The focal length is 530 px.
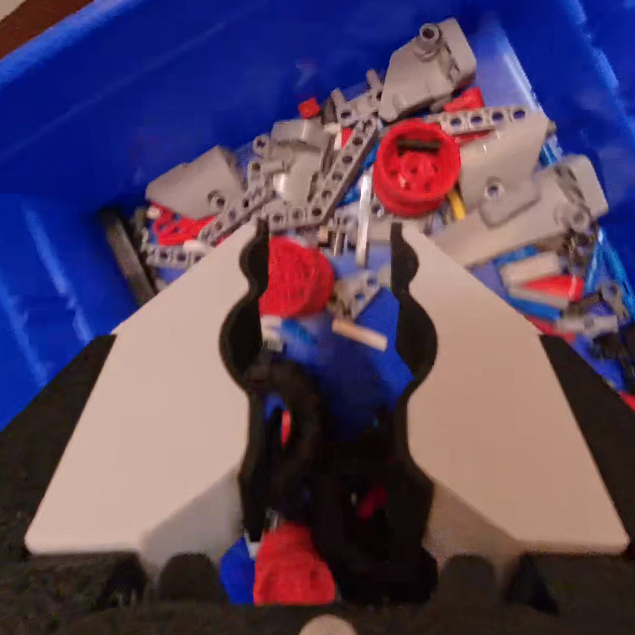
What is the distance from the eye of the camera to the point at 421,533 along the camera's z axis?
0.253 feet

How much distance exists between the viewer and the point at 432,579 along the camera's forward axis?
0.672ft

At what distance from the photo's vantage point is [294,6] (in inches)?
6.11

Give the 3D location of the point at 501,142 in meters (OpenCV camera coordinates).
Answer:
(0.070, -0.066, 0.194)

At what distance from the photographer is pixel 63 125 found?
0.540 ft

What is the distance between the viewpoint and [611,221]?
0.196 m

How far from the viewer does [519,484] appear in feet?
0.231

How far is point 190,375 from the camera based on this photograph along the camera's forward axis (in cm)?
8.8

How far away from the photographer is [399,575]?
0.203m

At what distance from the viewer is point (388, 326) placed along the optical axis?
22.5cm

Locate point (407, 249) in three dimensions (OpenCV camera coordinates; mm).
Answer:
(21, -16, 120)

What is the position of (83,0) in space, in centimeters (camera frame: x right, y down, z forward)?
(-10.6, -14.5, 23.8)
